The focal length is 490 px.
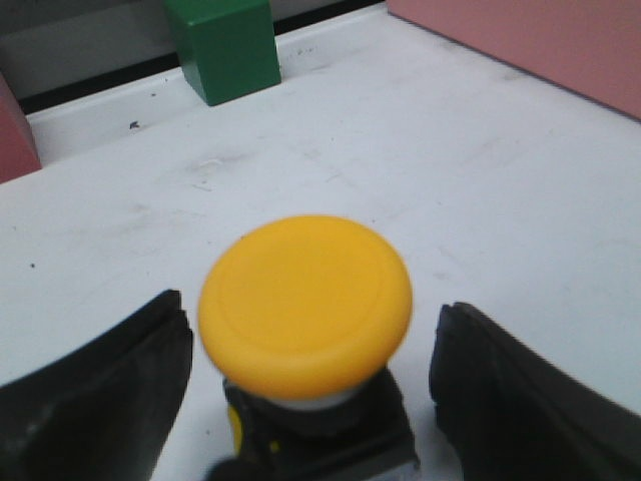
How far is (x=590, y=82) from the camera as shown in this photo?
0.815 ft

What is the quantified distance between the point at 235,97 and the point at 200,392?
0.632ft

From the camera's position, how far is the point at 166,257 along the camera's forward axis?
201 mm

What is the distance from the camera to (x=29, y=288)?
0.638 ft

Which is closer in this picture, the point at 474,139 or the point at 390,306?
the point at 390,306

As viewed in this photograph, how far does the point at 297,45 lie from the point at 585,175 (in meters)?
0.215

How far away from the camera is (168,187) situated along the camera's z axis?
23.7 centimetres

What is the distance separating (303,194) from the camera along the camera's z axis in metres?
0.224

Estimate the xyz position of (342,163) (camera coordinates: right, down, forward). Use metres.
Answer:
(0.010, -0.027, 0.239)

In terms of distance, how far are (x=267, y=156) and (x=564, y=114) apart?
6.00 inches

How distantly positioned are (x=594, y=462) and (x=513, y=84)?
0.249m

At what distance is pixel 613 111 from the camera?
0.247m

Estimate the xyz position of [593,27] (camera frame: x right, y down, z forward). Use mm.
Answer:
(128, -90, 233)

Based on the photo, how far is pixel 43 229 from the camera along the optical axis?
0.221m

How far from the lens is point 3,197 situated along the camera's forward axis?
9.51 inches

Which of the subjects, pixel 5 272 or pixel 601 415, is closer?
pixel 601 415

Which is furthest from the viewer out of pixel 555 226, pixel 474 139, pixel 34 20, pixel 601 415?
pixel 34 20

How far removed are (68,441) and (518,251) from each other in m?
0.161

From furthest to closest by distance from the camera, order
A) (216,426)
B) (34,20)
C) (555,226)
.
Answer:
1. (34,20)
2. (555,226)
3. (216,426)

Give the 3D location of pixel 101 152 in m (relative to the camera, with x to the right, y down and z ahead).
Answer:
(-0.118, -0.035, 0.266)

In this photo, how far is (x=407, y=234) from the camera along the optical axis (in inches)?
7.80

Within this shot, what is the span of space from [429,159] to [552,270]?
8.1 cm

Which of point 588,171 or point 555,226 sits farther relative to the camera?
point 588,171
